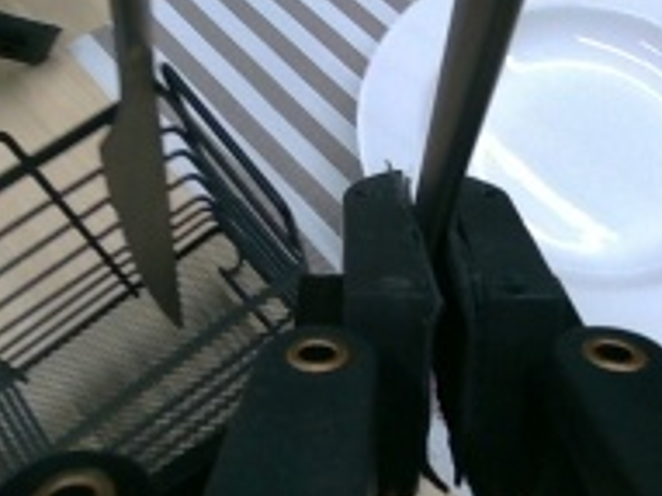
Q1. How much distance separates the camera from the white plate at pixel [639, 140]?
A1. 35.1 cm

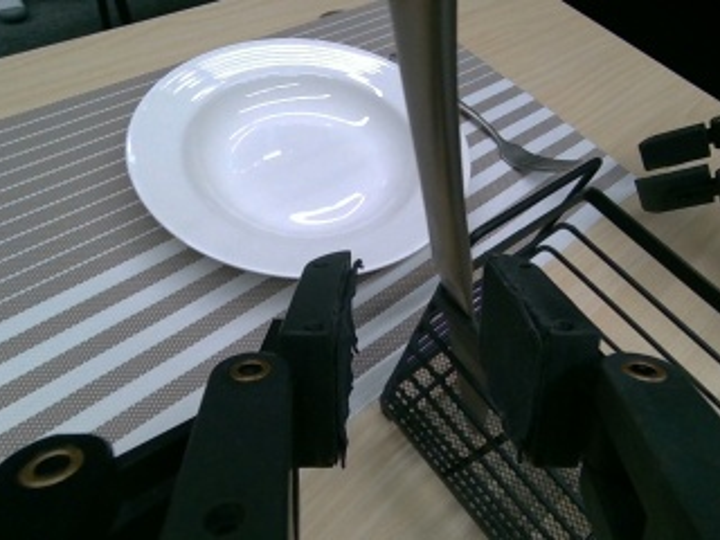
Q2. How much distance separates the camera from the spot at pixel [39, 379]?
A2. 24.4 cm

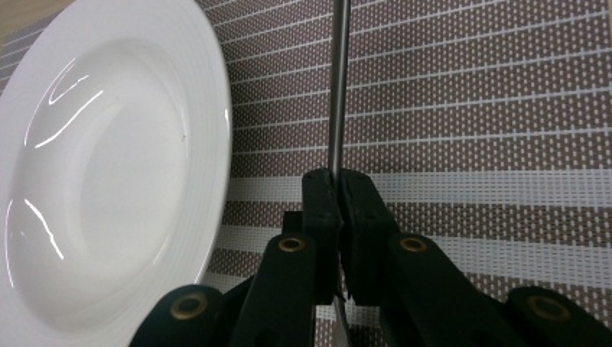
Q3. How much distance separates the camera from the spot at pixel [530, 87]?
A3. 10.4 cm

